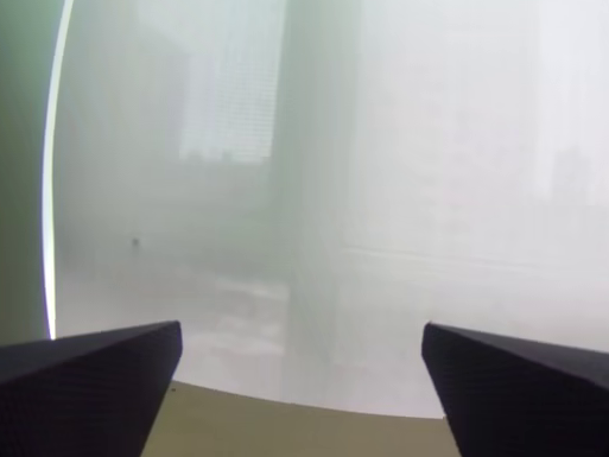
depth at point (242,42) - 619 millimeters
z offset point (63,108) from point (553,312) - 92 millimeters
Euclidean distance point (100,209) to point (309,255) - 398 millimeters
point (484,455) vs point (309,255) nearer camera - Point (484,455)
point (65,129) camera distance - 692 millimeters
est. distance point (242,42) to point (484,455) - 666 millimeters
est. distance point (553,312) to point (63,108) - 986 millimeters
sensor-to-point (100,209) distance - 695 millimeters
